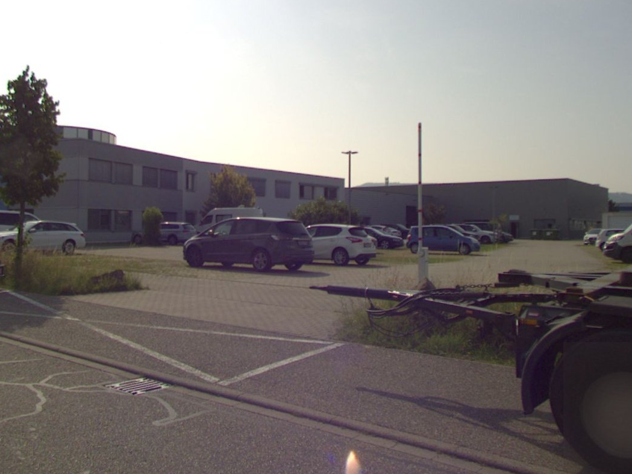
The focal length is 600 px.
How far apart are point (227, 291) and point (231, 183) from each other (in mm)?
37904

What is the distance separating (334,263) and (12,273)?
1175cm

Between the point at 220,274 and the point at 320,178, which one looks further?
the point at 320,178

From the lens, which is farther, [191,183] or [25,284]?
[191,183]

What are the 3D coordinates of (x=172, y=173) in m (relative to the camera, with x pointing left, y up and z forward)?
(11.76, 5.08, 48.00)

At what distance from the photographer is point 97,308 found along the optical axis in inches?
403

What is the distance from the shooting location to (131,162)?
141ft

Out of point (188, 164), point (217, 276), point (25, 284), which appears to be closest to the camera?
point (25, 284)

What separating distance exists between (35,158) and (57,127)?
158 cm

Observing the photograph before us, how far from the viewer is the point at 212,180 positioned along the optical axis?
4886 cm

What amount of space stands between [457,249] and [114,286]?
25.0m

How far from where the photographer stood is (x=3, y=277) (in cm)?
1288

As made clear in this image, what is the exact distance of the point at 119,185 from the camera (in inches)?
1645

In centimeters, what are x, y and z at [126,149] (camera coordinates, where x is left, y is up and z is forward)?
(1380, 615, 4223)

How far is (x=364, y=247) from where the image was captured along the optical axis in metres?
22.5

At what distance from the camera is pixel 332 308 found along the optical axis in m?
10.6

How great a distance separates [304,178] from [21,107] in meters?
51.8

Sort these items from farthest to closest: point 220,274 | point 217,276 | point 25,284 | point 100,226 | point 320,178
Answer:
point 320,178, point 100,226, point 220,274, point 217,276, point 25,284

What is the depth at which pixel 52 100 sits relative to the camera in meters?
14.5

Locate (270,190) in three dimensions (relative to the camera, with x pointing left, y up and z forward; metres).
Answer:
(4.67, 4.61, 60.42)

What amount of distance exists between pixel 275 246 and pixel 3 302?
8.38 metres

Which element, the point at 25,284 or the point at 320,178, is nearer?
the point at 25,284

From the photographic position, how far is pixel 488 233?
5618cm
